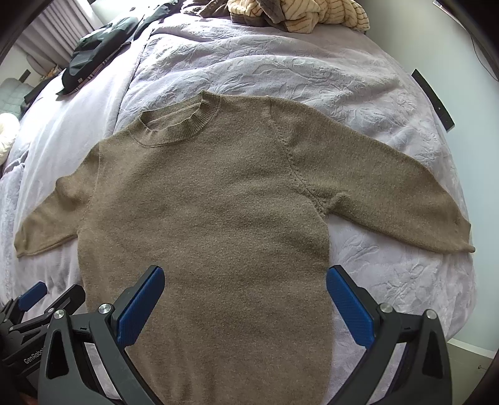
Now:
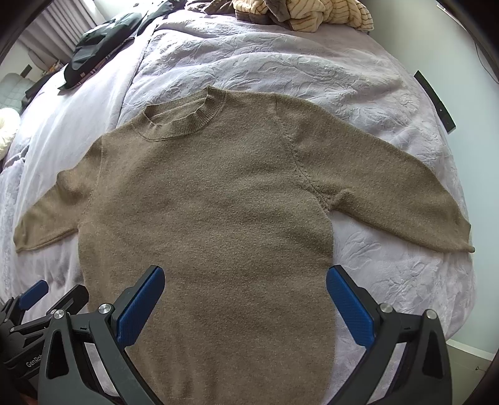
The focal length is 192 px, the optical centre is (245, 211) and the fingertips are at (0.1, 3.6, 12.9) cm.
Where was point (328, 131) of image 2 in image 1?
[323, 134]
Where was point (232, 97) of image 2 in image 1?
[226, 101]
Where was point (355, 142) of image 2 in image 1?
[351, 144]
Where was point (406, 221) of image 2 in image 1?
[404, 223]
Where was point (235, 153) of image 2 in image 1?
[230, 158]
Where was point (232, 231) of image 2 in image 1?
[228, 236]
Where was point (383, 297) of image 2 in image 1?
[382, 300]
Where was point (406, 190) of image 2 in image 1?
[404, 192]
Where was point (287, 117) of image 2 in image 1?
[281, 120]
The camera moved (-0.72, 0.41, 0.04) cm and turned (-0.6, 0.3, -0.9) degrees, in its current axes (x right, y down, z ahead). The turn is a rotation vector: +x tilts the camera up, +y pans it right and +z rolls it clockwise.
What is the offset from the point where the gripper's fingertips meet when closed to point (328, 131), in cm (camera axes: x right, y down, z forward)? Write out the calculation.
Match in image 1: (323, 134)
Lens distortion: too large to triangulate
Depth by eye ≈ 24.8 cm
Right of the camera ≈ 12.2 cm
Down from the camera ≈ -11.9 cm
From the fingertips = (right, down, depth) − fingertips = (12.2, -11.9, 24.8) − (0.1, 3.6, 12.9) = (12.1, -15.5, 11.9) cm
Would closing now pinch that exact spot? no
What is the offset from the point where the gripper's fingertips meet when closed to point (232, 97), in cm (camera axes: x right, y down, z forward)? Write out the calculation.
Match in image 1: (226, 101)
Lens distortion: too large to triangulate
Depth by eye ≈ 26.4 cm
Right of the camera ≈ -2.1 cm
Down from the camera ≈ -18.1 cm
From the fingertips = (right, down, depth) − fingertips = (-2.1, -18.1, 26.4) − (0.1, 3.6, 12.9) = (-2.2, -21.7, 13.5) cm
Would closing now pinch that exact spot? no
